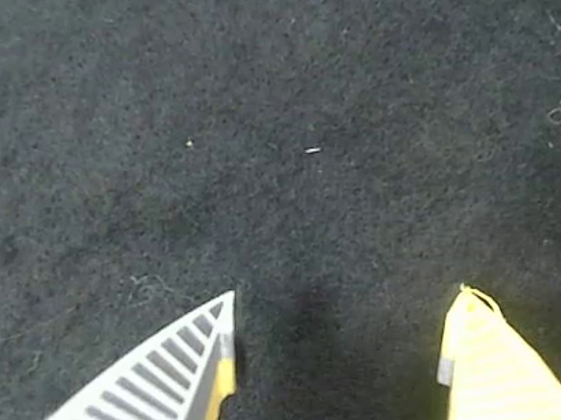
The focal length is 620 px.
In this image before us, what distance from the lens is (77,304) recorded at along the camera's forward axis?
5.57 inches

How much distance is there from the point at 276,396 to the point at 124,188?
0.06 m

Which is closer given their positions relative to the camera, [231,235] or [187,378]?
[187,378]

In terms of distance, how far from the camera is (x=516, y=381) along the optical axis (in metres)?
0.10

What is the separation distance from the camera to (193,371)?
0.342 ft

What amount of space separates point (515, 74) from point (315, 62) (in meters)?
0.04

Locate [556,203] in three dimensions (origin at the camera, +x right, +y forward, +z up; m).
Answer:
(0.061, 0.139, 0.001)

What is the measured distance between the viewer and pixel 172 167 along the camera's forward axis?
0.14 metres

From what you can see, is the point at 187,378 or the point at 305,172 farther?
the point at 305,172

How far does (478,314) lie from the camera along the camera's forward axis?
12.1 cm

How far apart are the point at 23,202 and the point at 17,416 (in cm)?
4.9

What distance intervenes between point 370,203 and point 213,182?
3.6 centimetres

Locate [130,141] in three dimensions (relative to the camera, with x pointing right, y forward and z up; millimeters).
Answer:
(-34, 140, 16)

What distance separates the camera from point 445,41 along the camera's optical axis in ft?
0.46

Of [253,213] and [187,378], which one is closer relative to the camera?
[187,378]

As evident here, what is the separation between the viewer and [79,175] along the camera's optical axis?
0.462 ft

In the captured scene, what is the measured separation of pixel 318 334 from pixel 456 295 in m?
0.03

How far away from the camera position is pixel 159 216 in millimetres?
141

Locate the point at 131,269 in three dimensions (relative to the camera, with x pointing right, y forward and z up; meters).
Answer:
(-0.034, 0.141, -0.014)

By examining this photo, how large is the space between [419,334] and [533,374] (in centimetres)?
3.9

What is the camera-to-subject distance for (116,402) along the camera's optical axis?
0.10 meters
